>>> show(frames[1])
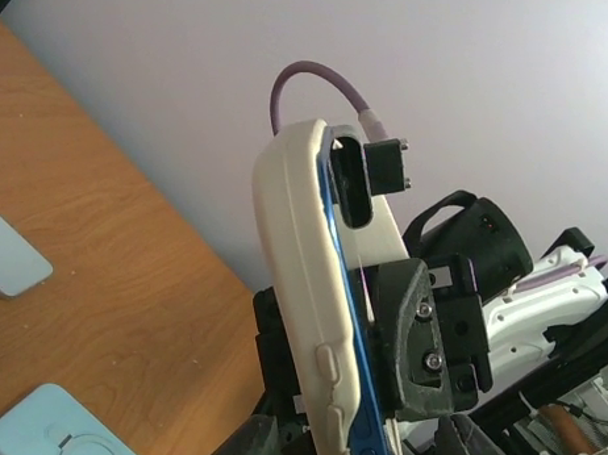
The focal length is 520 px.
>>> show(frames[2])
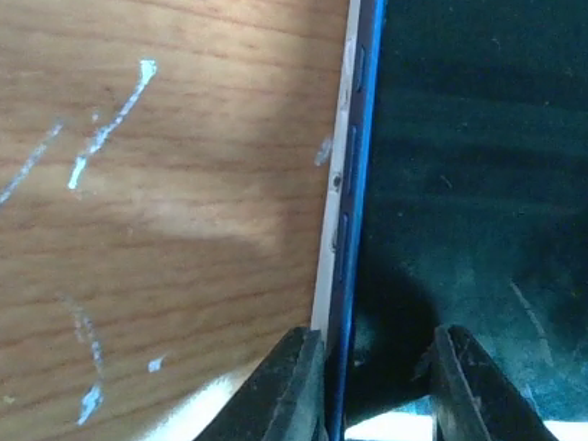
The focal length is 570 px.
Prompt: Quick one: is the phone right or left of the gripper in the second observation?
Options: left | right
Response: right

